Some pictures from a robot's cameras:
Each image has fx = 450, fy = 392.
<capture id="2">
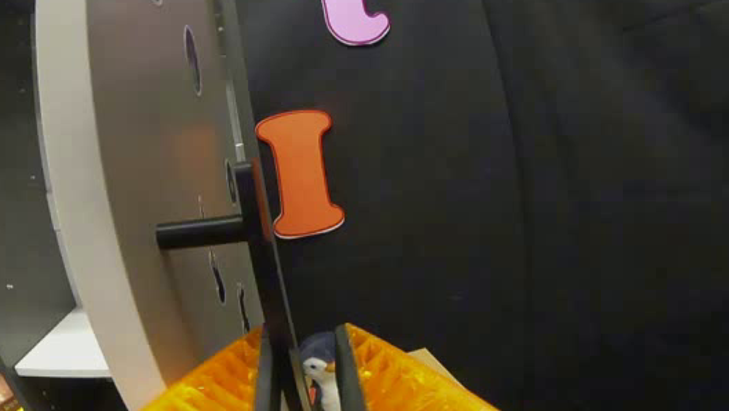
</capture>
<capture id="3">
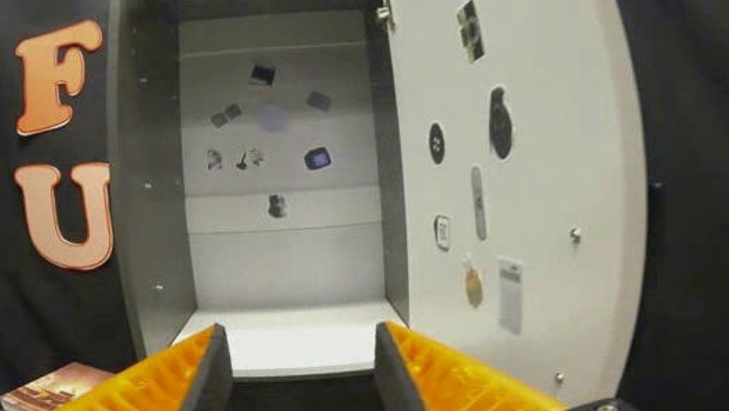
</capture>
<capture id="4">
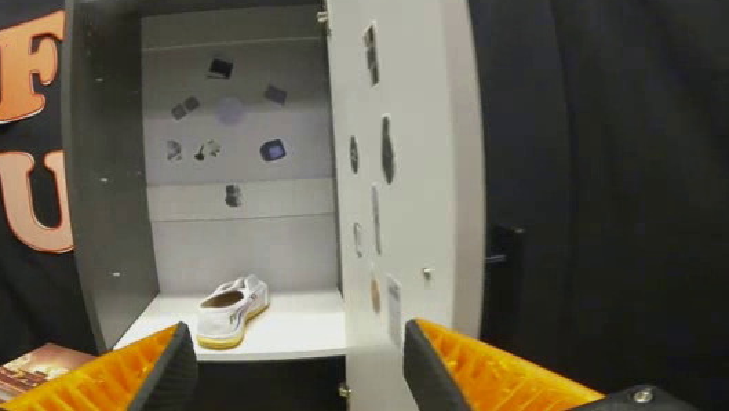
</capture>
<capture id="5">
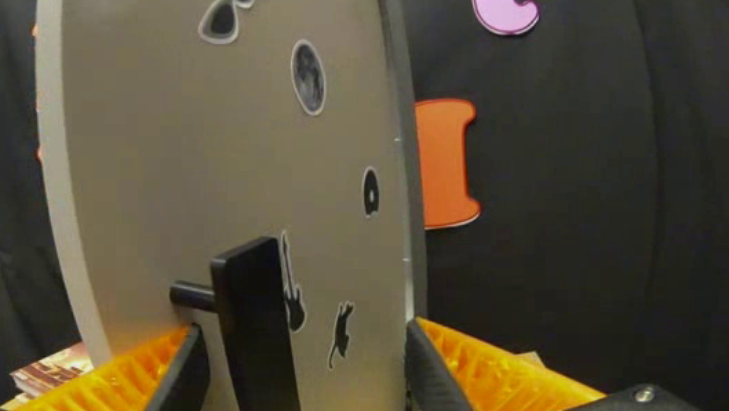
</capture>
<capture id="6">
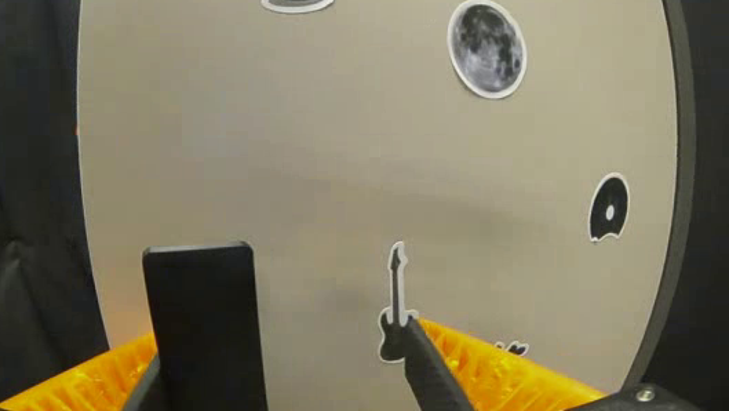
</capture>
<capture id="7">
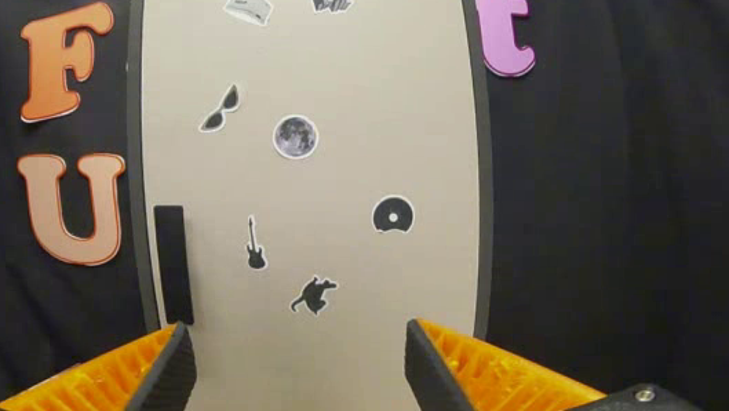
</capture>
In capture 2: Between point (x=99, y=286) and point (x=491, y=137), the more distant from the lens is point (x=491, y=137).
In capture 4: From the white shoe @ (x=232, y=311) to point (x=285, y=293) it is 20.8 centimeters.
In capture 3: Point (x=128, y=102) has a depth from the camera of 45.5 centimeters.
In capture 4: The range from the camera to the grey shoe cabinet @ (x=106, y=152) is 55.3 centimeters.
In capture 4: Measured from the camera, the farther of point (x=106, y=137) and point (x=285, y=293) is point (x=285, y=293).
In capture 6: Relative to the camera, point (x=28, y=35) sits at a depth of 70.6 centimeters.
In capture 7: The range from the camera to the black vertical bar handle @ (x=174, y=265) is 38.6 centimeters.
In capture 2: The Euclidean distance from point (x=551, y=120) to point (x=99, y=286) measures 93.1 centimeters.
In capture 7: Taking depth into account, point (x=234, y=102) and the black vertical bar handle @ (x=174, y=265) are 18.1 centimeters apart.
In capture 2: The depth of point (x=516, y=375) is 107.9 centimeters.
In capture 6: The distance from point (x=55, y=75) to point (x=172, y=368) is 90.0 centimeters.
